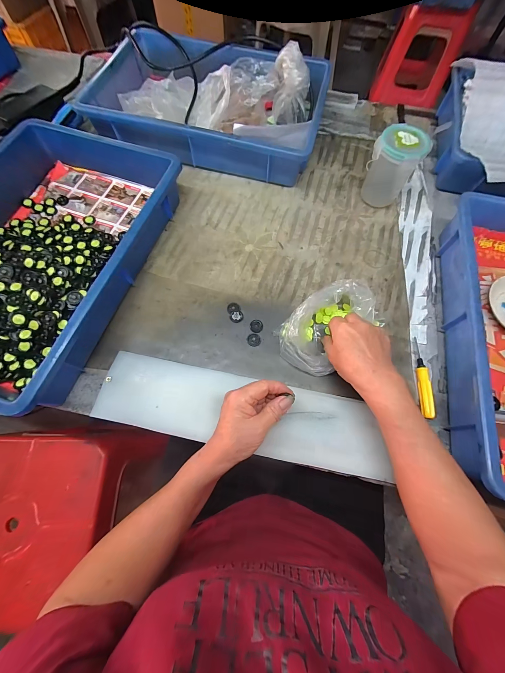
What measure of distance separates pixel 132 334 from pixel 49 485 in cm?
33.0

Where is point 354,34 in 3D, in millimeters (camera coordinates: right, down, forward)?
(659, -1949, 1645)

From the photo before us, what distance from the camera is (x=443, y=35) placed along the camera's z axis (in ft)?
3.655

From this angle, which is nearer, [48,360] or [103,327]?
[48,360]

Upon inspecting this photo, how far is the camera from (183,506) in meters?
0.265

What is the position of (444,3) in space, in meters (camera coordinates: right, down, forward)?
(0.764, -1.321, 1.013)

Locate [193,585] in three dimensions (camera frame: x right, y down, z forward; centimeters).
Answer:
(-5.1, 21.7, 22.3)

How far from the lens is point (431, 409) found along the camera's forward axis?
341mm

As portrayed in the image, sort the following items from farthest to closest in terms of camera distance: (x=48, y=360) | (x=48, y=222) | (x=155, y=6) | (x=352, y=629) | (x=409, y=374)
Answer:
(x=155, y=6) > (x=48, y=222) > (x=409, y=374) > (x=48, y=360) > (x=352, y=629)

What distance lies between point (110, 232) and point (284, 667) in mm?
549

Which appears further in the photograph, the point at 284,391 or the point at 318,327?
the point at 318,327

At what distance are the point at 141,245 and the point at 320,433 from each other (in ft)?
1.230

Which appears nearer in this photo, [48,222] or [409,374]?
[409,374]

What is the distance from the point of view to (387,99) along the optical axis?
4.570 ft

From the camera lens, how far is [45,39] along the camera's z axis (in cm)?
127.0

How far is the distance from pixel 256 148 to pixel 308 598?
1.926 feet

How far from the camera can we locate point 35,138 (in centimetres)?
43.7

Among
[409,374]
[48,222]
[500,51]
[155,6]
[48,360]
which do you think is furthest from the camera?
[500,51]

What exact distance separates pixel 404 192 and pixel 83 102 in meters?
0.614

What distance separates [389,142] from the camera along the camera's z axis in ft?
1.303

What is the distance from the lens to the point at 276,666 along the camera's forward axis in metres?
0.171

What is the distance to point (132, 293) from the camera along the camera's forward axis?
40.4cm

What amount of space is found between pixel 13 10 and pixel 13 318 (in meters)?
1.817
